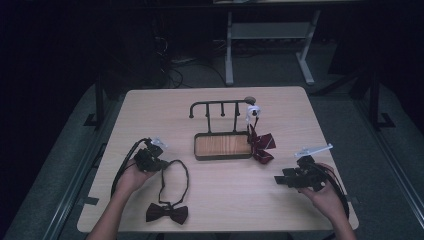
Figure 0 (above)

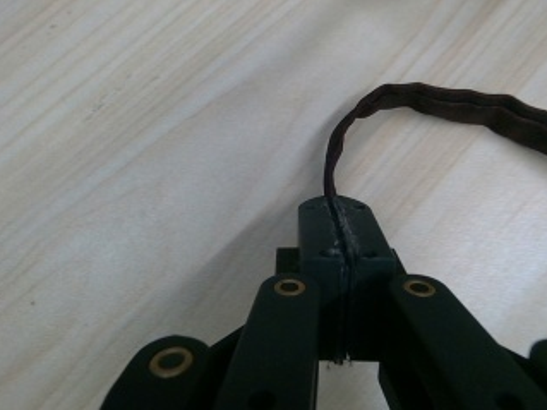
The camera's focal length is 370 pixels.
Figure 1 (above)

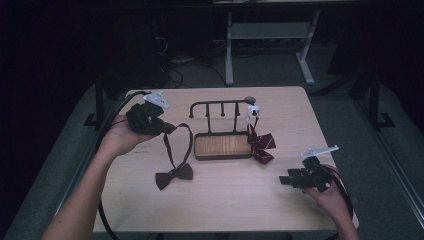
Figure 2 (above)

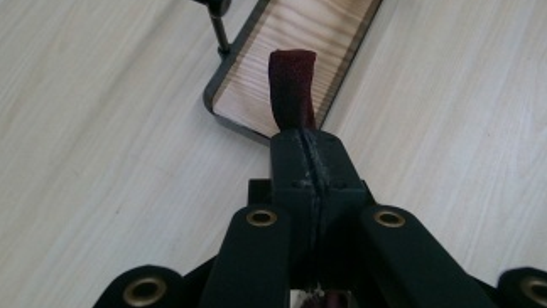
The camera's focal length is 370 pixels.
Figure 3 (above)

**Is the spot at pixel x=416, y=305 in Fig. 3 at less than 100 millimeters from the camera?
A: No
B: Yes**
B

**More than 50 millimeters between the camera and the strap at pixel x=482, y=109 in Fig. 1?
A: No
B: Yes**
B

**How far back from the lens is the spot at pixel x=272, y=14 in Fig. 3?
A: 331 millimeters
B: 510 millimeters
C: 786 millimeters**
A

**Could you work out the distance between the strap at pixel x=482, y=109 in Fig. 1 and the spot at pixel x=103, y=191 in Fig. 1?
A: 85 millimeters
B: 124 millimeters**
B

